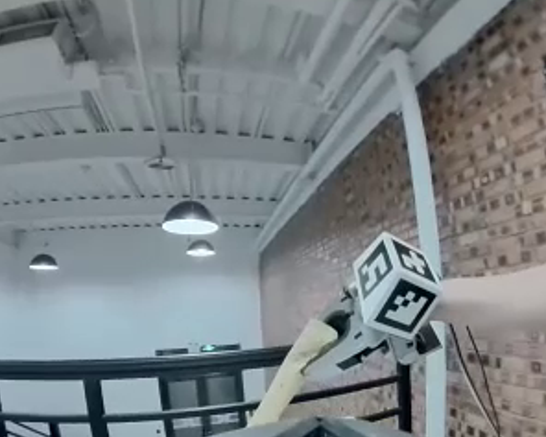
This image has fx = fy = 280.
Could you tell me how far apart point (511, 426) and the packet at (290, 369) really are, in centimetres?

Estimated: 112.3 centimetres.

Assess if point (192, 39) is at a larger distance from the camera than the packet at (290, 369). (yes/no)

Yes

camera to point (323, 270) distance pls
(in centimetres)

It's 270.0 centimetres away.

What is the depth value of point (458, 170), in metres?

I'd say 1.175 metres.

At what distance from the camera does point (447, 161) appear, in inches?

It's 49.3 inches away.

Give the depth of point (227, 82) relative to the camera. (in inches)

Maybe 94.1 inches.

